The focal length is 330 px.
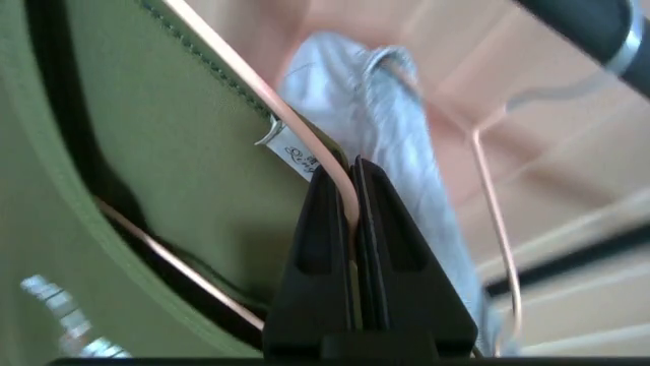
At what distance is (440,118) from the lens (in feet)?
1.401

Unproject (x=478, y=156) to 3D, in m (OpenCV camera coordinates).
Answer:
(0.232, -0.039, 0.482)

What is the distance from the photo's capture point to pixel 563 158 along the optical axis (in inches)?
18.53

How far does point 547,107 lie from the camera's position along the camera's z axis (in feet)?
1.299

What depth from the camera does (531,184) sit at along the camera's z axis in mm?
526

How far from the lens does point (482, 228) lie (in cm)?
64.0

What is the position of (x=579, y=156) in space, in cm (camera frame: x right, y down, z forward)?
(37.3, -3.8, 46.7)

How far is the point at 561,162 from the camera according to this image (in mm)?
479

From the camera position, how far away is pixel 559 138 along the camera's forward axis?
0.439 m

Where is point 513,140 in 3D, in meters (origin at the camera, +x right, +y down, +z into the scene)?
(0.265, -0.058, 0.449)

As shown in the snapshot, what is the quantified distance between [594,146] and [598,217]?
0.198 m

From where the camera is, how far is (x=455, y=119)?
42.6 centimetres

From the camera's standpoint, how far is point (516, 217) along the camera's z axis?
603mm
